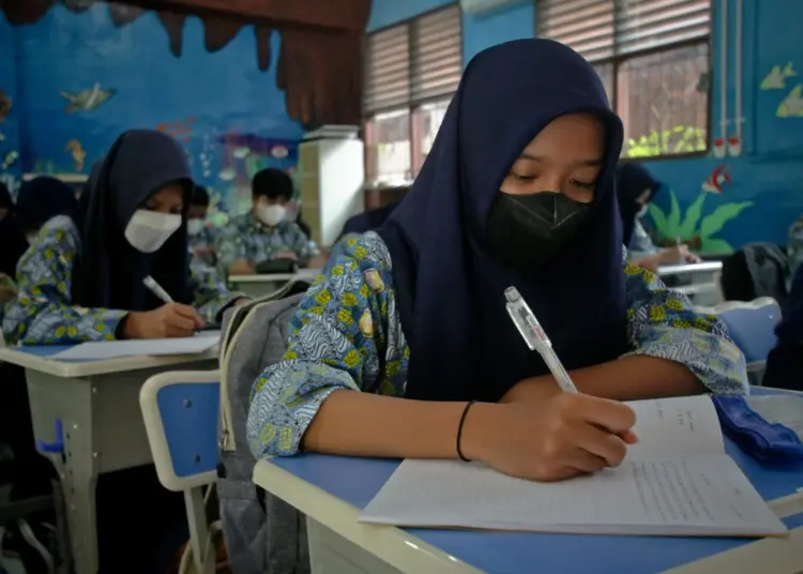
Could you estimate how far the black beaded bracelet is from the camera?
Approx. 93 centimetres.

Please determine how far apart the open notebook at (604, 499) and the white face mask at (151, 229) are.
Approx. 130 centimetres.

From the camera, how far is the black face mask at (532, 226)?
Approx. 111 centimetres.

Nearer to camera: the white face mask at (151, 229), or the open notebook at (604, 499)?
The open notebook.

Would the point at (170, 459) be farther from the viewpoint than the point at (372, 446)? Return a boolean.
True

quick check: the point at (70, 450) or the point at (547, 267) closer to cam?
The point at (547, 267).

